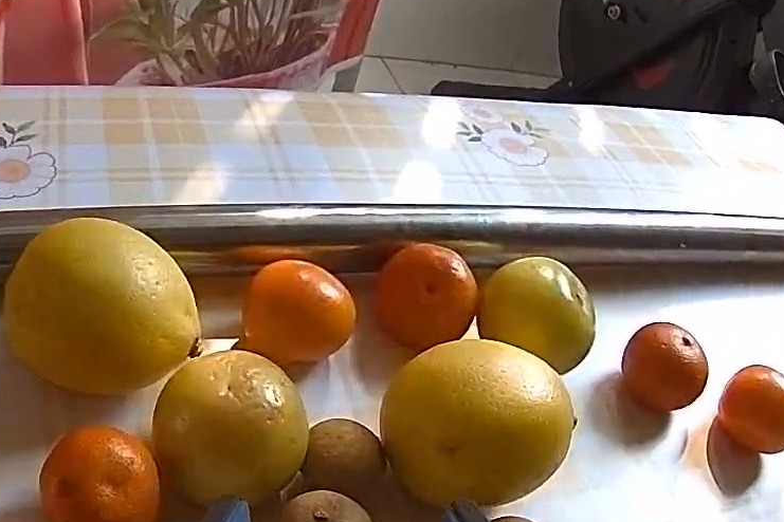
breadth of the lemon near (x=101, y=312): 6.0 centimetres.
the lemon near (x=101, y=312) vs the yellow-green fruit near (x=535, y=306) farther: The yellow-green fruit.
